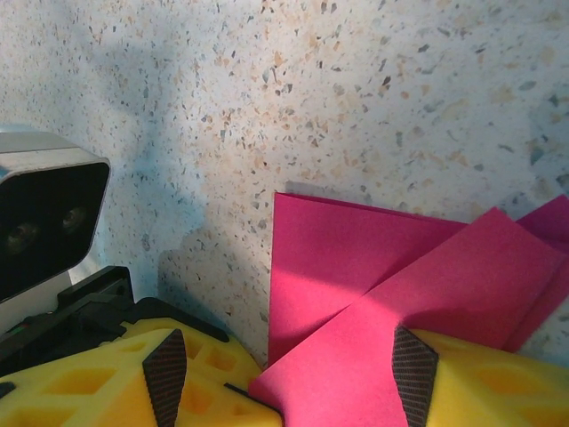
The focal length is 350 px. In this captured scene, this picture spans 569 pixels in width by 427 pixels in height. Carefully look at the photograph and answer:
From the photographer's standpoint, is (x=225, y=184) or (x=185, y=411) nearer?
(x=185, y=411)

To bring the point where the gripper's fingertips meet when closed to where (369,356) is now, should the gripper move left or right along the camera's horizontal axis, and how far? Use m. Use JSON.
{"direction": "right", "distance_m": 0.022}

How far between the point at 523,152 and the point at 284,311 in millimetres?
81

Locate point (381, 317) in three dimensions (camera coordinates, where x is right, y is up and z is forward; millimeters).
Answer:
(26, -27, 93)

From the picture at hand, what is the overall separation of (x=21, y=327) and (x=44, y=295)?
16mm

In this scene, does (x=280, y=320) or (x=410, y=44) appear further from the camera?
(x=280, y=320)

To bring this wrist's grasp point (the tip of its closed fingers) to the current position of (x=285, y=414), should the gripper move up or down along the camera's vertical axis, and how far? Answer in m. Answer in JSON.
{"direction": "down", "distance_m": 0.030}

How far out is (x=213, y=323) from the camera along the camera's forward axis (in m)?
0.149

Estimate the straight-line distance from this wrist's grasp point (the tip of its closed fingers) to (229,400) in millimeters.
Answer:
35

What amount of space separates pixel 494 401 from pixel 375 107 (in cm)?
6.8

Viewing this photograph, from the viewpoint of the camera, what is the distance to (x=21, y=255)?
9.8 centimetres

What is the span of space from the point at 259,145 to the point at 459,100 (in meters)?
0.062

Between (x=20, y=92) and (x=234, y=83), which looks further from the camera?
(x=20, y=92)

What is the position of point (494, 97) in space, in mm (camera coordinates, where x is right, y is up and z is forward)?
(44, 25, 72)

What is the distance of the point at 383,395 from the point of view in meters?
0.096

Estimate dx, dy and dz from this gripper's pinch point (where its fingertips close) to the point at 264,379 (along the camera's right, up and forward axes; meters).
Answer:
(-0.008, -0.019, 0.021)

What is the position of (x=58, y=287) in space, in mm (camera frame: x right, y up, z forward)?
(-94, -29, 143)

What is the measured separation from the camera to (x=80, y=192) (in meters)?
0.110

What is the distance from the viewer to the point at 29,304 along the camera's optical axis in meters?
0.131

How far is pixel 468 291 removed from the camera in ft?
0.254

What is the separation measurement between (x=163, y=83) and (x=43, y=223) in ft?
0.247

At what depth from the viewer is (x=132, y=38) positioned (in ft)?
0.507

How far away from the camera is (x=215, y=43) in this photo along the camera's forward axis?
0.121 metres

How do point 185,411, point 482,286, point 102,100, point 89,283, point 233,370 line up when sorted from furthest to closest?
1. point 102,100
2. point 89,283
3. point 233,370
4. point 185,411
5. point 482,286

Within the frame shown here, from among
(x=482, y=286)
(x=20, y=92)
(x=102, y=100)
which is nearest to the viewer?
(x=482, y=286)

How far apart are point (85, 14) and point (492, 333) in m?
0.223

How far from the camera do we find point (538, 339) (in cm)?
7.4
